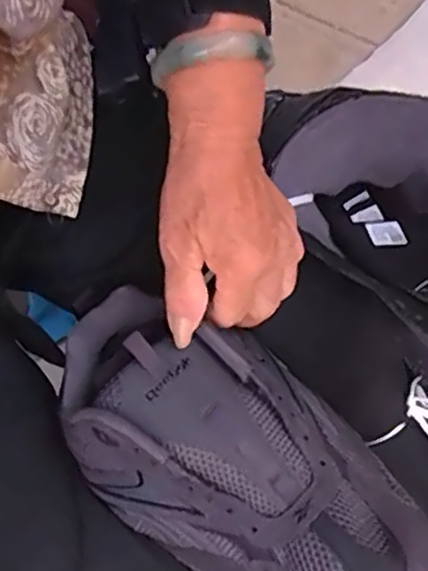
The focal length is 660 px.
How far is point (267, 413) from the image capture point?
0.363 metres

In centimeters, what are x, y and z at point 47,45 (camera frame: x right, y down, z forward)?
(-9.5, -13.6, 38.4)

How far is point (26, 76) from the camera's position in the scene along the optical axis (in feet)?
1.235

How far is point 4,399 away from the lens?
38.8 cm

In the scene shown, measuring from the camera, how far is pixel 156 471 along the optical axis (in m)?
0.347

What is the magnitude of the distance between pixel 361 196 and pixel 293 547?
0.387 m

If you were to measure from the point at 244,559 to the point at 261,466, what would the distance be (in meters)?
0.057

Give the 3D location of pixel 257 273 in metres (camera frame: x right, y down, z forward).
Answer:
(0.023, -0.006, 0.351)

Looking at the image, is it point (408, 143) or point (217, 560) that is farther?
point (408, 143)

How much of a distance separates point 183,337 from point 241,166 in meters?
0.096

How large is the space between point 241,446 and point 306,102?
37.2 cm

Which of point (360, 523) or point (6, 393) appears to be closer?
point (360, 523)

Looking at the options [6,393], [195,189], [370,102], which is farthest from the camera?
[370,102]

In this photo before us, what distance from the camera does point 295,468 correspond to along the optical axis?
353 millimetres

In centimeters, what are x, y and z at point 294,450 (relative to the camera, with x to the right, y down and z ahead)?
(4.4, 9.0, 35.8)

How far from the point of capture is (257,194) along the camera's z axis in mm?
358

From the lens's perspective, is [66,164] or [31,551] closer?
[31,551]

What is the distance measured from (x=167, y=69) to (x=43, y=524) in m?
0.250

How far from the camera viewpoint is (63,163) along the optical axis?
42.6 centimetres

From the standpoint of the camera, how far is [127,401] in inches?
13.82

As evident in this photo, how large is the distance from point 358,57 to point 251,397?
86.4 cm

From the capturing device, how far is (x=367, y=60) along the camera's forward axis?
109.9 centimetres

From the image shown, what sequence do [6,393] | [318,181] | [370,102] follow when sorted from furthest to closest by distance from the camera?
[318,181] → [370,102] → [6,393]
